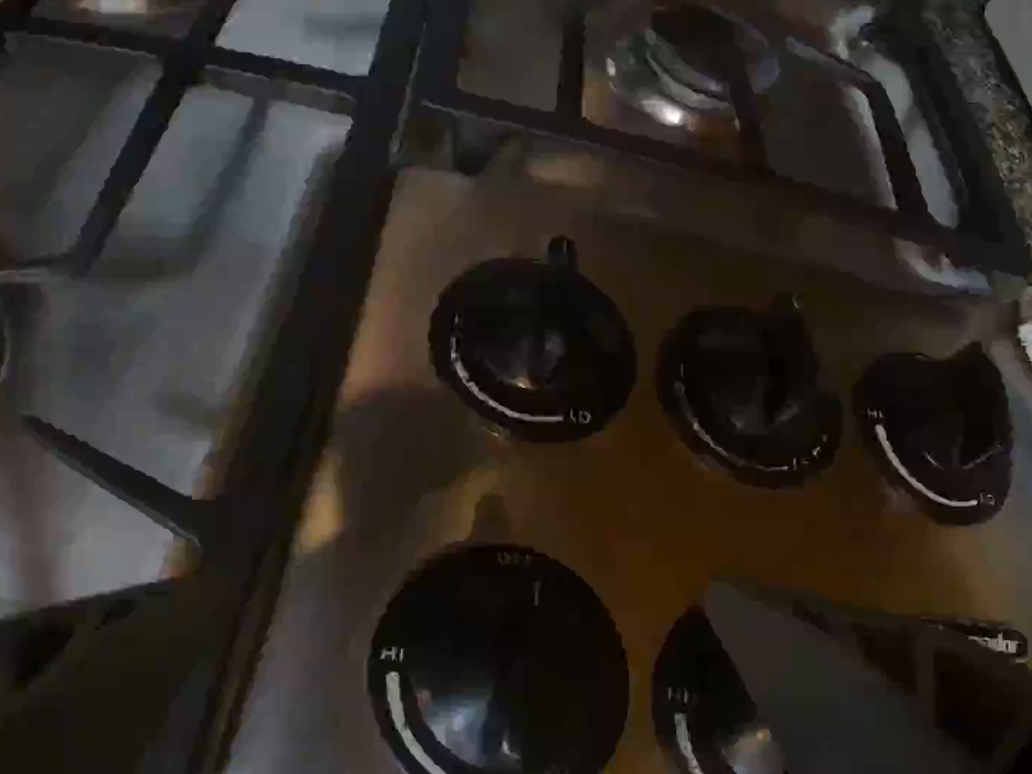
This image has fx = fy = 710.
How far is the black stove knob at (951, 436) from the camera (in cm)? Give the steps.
Physical size ≈ 4.6 cm
Edge pixels: (867, 446), (1012, 429)
Size in pixels = √((1012 - 867)² + (446 - 429)²) = 146 px
Depth = focal length × physical size / size in pixels = 710 × 4.6 / 146 = 22.4 cm
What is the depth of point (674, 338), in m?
0.242
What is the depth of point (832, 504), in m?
0.223
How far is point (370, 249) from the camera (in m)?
0.239
